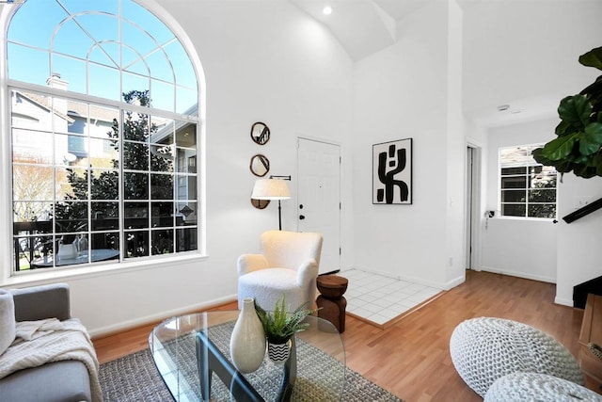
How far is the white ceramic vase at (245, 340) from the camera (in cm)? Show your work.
Endpoints: (247, 298), (247, 374)
True span ≈ 34.2 cm
Span in the image = 374 − 298 = 76 px
Focal length ≈ 280 px
Depth = focal length × true span / span in the image = 280 × 34.2 / 76 = 126.0 cm
